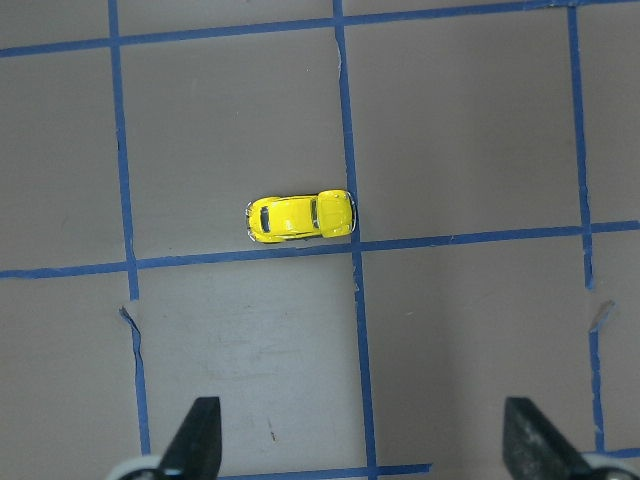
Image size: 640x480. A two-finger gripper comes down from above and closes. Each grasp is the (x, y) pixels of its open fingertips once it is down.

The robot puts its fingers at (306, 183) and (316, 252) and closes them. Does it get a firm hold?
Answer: Yes

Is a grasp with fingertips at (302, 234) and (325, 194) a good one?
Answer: No

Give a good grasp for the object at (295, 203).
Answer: [[298, 187], [305, 250]]

